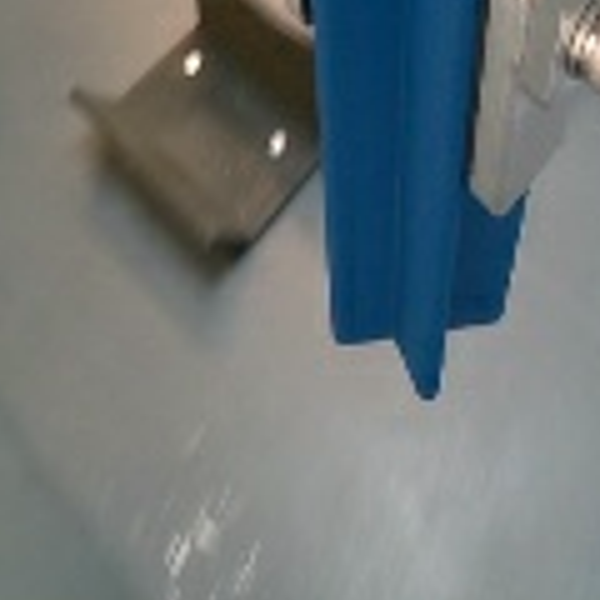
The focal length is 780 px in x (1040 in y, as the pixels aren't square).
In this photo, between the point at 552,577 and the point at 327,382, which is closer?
the point at 552,577

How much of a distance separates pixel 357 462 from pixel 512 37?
328mm

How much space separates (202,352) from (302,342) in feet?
0.181

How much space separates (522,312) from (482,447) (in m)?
0.069

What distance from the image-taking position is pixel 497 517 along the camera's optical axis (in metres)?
0.402

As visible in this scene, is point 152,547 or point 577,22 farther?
point 152,547

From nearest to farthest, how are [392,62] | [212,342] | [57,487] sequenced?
[392,62]
[57,487]
[212,342]

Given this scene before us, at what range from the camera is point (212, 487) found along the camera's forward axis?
41.3 cm

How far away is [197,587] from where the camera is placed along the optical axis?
39.5 centimetres

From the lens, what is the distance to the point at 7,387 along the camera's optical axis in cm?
43.9

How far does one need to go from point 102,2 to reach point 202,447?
0.862 feet

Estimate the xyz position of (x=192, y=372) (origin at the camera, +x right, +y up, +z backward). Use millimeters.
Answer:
(-58, -29, -439)

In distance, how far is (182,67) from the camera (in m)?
0.513

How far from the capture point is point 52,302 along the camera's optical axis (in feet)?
1.502

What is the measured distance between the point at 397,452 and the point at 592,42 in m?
0.328

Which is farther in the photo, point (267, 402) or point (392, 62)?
point (267, 402)

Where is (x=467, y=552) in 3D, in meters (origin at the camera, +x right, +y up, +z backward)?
(0.085, -0.095, -0.396)

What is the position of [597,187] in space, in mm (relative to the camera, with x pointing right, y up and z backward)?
(190, 53, -479)

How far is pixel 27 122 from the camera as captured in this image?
1.670 ft

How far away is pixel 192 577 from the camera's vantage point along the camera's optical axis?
397 millimetres

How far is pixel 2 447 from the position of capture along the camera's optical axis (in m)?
0.406

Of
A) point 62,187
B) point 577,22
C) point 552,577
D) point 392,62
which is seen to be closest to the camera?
point 577,22

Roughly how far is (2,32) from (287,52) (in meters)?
0.208
